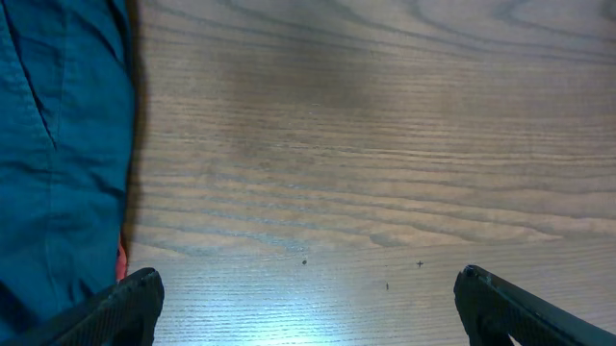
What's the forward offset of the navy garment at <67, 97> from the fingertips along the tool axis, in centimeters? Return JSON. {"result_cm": 15.5}
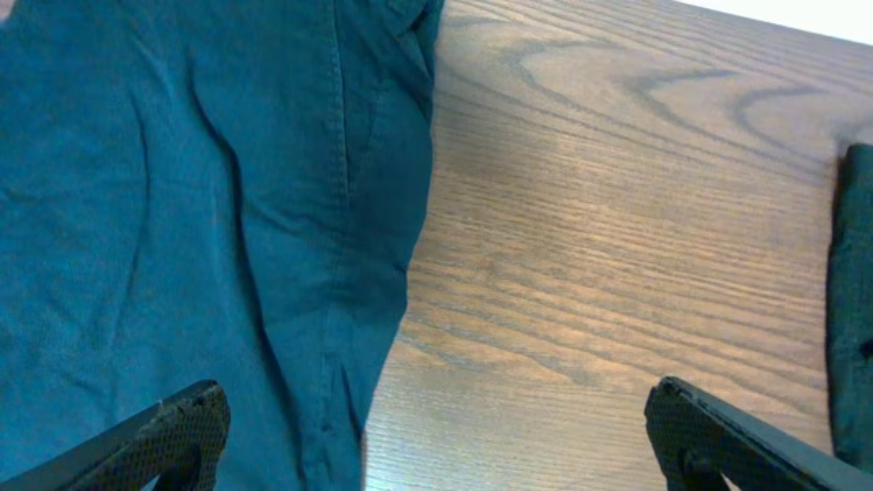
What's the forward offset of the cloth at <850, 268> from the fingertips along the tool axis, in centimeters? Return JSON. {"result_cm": 24.6}
